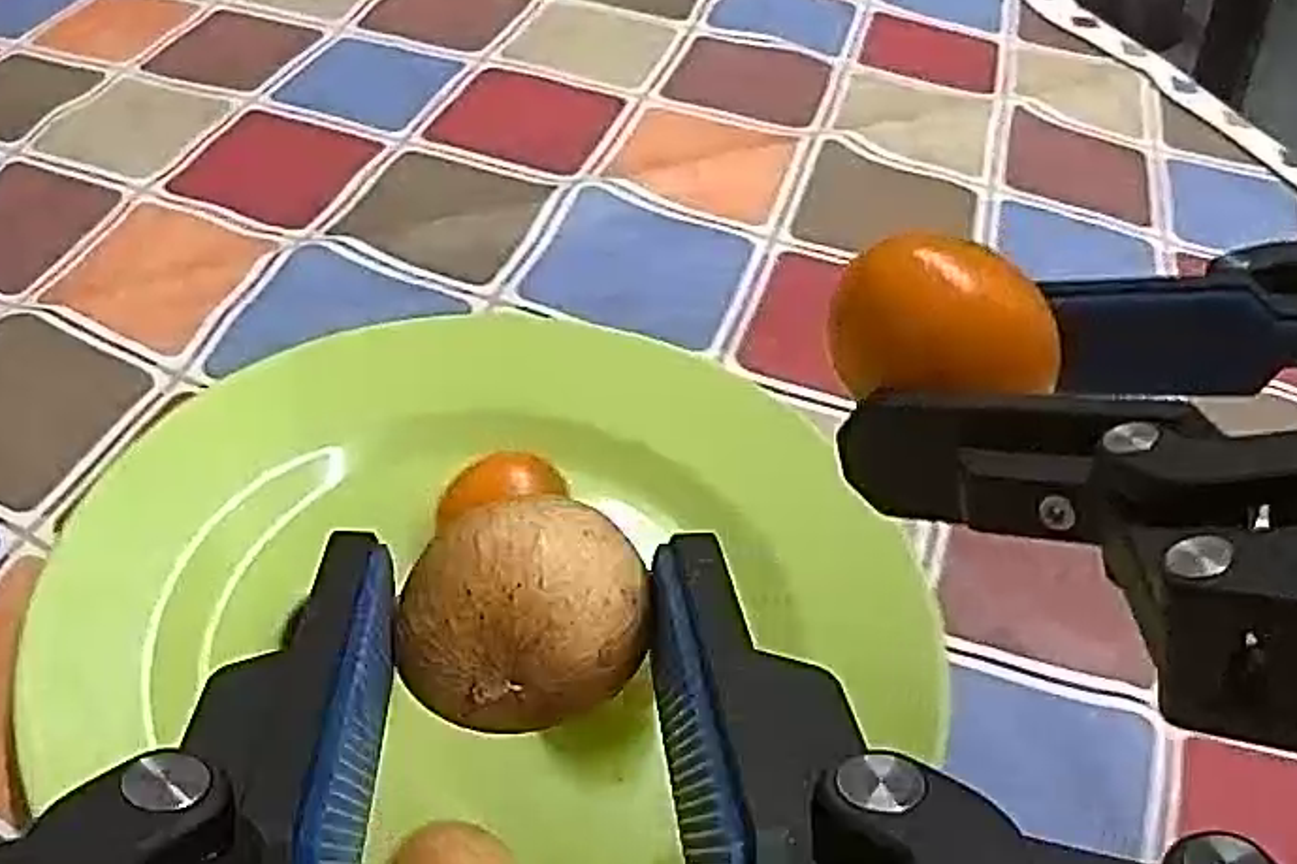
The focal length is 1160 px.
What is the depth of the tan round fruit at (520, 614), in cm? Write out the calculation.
True size ≈ 2.5 cm
Opposite edges: (520, 499), (520, 731)
Size in the image = 731 − 499 = 232 px
Depth = focal length × true size / size in the image = 1160 × 2.5 / 232 = 12.5 cm
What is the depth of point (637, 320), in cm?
37.3
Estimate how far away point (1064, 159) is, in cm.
45.8
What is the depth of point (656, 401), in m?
0.32
